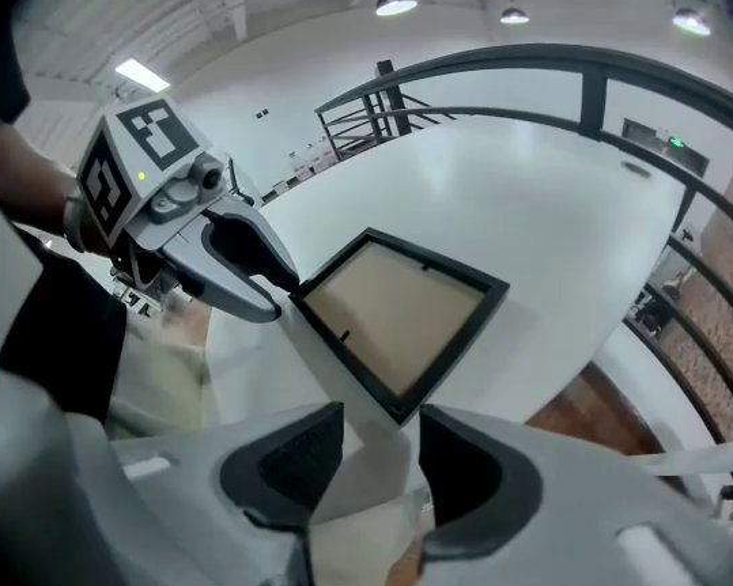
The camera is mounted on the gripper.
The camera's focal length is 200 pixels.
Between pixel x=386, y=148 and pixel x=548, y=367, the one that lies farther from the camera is pixel x=386, y=148.
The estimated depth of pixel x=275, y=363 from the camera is 0.171 m.
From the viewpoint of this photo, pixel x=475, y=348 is 0.118 m away.
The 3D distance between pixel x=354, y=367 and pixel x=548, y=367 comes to 0.125 m.
